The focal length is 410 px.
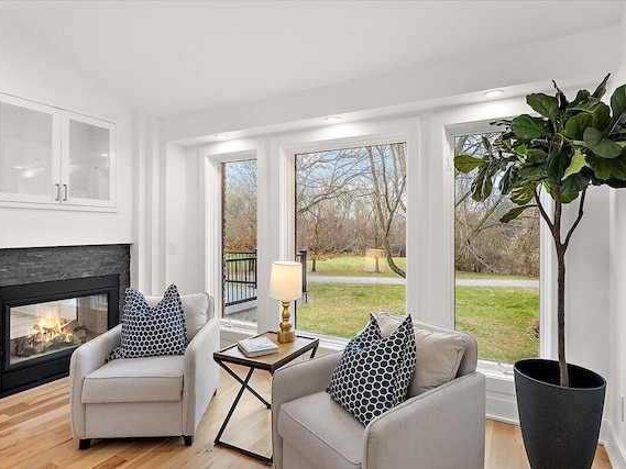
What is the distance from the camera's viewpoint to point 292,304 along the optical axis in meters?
3.63

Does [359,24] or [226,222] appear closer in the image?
[359,24]

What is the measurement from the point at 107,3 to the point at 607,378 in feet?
12.7

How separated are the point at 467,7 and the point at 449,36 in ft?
0.71

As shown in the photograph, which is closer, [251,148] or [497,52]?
[497,52]

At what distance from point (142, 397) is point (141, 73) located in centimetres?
252

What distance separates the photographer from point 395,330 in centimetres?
201

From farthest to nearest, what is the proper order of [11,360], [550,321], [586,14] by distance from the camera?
1. [11,360]
2. [550,321]
3. [586,14]

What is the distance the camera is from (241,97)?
11.3ft

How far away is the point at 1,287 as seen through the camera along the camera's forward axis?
120 inches

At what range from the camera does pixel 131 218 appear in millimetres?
3954

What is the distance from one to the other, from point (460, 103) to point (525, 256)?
43.7 inches

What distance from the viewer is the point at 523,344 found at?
8.99 ft

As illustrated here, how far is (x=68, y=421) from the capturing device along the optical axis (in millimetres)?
2710

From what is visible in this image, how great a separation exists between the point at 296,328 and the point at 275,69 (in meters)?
2.14

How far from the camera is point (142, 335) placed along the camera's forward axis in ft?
8.60

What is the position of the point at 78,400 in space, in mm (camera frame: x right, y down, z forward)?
(-1287, 912, 2293)

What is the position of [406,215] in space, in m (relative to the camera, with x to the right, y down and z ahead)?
(0.70, -0.14, 3.07)

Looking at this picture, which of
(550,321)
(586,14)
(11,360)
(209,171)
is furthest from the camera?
(209,171)

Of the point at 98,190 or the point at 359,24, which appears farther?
the point at 98,190

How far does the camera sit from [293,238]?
12.1 ft

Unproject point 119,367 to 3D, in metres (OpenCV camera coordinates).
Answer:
(-1.12, 0.77, 2.42)

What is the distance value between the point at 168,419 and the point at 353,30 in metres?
2.55
